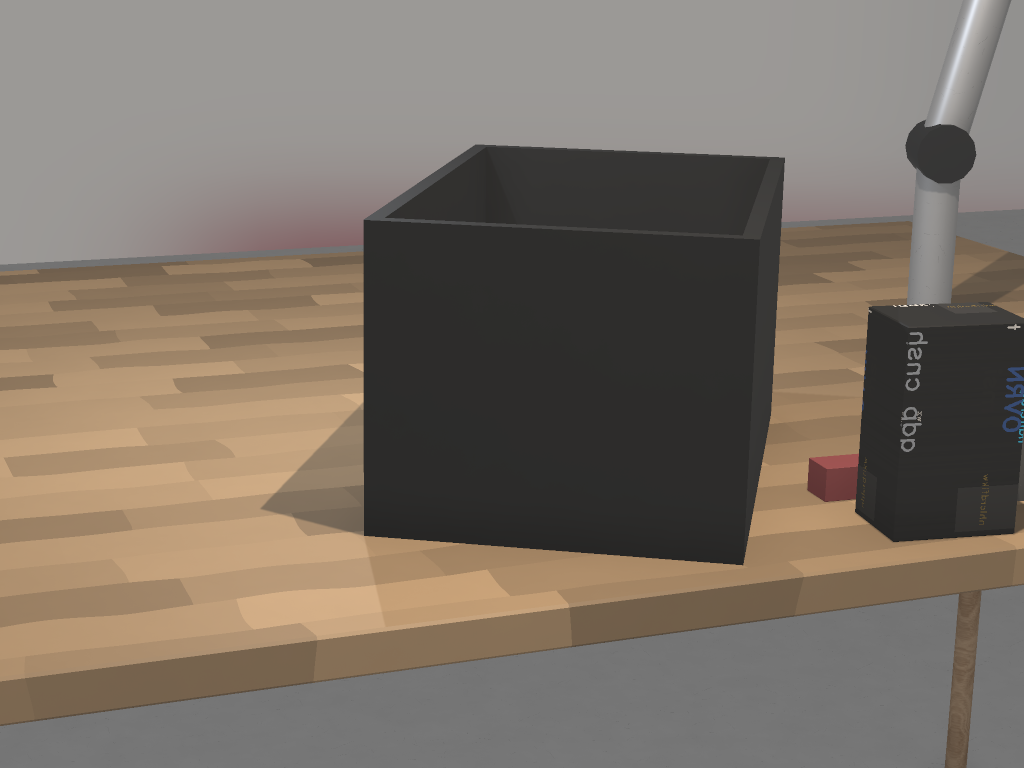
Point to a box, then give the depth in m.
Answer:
(941, 421), 1.317 m

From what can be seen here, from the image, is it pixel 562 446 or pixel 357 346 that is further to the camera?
pixel 357 346

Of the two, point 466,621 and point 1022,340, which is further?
point 1022,340

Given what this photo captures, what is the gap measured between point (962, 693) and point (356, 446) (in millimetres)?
1258

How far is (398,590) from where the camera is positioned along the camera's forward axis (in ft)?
4.024

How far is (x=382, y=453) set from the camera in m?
1.308

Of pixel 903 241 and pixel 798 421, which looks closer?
pixel 798 421

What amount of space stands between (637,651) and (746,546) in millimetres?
1635

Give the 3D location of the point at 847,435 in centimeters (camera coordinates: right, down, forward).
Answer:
(27.6, 4.2, 158.6)

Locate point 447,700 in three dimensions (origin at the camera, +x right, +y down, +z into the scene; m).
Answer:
(-0.092, 0.450, 2.737)

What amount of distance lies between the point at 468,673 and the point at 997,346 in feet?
5.355

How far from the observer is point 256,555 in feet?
4.213

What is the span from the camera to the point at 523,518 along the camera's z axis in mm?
1302

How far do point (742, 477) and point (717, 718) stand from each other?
1.490m

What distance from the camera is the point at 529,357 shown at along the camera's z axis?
1.273 meters

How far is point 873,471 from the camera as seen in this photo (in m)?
1.358

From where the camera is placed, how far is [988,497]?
1341 millimetres

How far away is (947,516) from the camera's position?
52.63 inches
